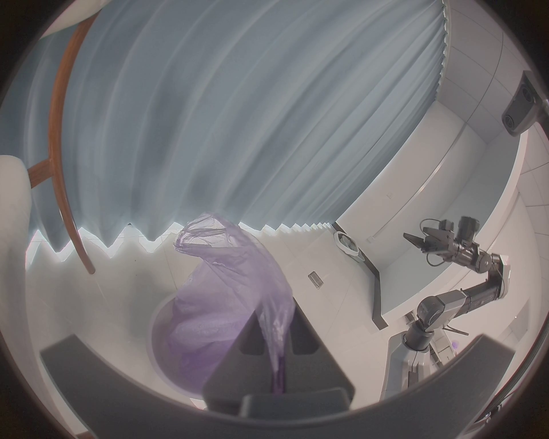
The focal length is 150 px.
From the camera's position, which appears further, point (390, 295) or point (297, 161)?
point (390, 295)

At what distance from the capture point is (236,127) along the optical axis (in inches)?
16.13

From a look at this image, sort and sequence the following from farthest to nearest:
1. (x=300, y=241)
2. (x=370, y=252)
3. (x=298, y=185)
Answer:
1. (x=370, y=252)
2. (x=300, y=241)
3. (x=298, y=185)

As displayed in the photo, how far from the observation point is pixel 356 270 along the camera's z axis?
1.56 meters

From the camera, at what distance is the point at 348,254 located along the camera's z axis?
5.867 ft

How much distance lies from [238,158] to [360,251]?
215.3 cm

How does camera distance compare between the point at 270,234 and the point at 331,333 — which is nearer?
the point at 331,333

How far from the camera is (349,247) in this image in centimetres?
180.4

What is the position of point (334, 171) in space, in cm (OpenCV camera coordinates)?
(43.6, -34.9, 99.4)

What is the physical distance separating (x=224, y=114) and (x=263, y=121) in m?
0.13

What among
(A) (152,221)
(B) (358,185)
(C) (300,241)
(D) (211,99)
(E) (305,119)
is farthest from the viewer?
(B) (358,185)

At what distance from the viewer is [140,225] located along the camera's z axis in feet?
1.46

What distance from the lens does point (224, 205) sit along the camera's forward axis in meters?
0.75

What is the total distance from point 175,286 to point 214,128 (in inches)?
22.17

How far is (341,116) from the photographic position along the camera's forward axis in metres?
0.59

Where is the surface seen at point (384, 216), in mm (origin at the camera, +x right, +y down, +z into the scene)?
(1551, -50, 1797)

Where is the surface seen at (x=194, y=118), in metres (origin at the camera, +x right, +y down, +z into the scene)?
(-0.191, -0.245, 0.286)

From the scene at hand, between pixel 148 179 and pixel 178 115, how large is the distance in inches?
8.47

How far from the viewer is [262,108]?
37.4cm

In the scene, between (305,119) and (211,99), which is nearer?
(211,99)

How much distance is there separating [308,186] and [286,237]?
45.8 cm

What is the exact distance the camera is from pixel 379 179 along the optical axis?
178.3 centimetres

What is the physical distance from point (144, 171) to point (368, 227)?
2.39 m
